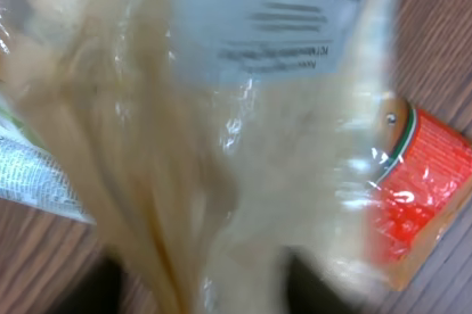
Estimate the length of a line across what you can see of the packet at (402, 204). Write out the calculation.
Actual size ~ 7.6 cm
Edges: (376, 253), (446, 125)
Size in pixels = sqrt((446 - 376)**2 + (253 - 125)**2) = 146 px
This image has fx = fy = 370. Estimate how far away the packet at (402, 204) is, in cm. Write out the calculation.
Depth = focal length * actual size / size in pixels = 370 * 7.6 / 146 = 19.3 cm
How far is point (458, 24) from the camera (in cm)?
19.2
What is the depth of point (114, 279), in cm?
7.4
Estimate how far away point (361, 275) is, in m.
0.22
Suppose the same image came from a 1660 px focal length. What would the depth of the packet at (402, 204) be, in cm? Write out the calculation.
Depth = focal length * actual size / size in pixels = 1660 * 7.6 / 146 = 86.4 cm
